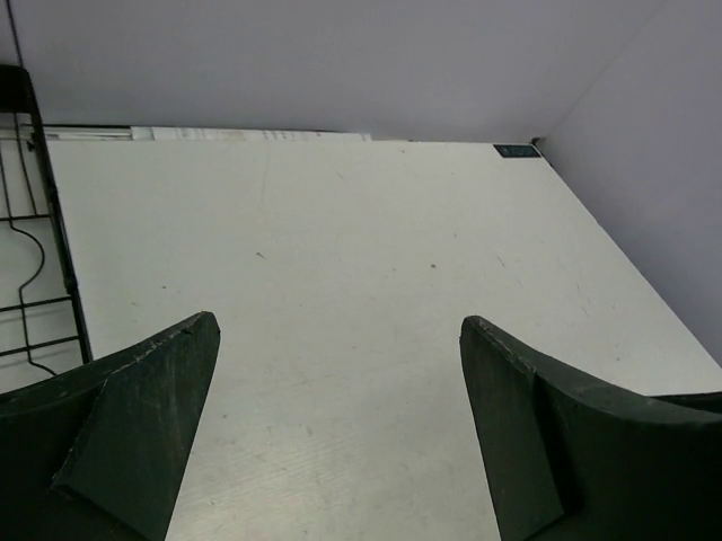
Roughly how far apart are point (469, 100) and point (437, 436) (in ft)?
1.712

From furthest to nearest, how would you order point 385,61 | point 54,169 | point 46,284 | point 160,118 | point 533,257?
point 533,257 > point 385,61 > point 160,118 > point 54,169 > point 46,284

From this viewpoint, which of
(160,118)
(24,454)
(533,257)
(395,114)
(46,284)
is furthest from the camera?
(395,114)

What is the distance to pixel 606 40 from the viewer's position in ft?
2.270

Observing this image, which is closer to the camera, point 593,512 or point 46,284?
point 593,512

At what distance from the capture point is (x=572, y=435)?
7.2 centimetres

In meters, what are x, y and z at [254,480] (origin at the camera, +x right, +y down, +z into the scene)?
(-0.073, 0.153, 0.326)

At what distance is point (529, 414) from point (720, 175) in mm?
767

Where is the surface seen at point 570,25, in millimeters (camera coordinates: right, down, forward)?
(316, -363, 636)

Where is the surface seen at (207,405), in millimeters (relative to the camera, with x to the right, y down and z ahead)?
(-114, 102, 344)

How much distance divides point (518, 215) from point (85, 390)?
0.661m

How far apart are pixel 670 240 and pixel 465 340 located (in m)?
0.740

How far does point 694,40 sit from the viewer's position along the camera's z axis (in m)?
0.646

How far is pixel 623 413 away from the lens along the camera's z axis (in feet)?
0.213

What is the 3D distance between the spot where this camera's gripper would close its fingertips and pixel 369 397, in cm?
26.7

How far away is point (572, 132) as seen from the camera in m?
0.820

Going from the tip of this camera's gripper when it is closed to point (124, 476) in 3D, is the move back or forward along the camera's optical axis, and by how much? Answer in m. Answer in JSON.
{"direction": "back", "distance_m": 0.058}

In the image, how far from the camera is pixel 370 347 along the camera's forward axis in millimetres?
431

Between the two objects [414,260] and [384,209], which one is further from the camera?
[384,209]

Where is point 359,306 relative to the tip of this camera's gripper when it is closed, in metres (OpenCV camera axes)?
(0.012, 0.015, 0.306)

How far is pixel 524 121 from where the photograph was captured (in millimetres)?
792

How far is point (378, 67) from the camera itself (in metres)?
0.572

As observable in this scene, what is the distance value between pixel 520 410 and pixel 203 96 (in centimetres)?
52.4

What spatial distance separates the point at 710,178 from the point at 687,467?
79.6 centimetres

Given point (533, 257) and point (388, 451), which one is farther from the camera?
point (533, 257)

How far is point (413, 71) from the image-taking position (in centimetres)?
59.9

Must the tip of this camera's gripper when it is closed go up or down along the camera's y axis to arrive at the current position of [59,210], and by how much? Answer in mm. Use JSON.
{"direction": "up", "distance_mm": 68}
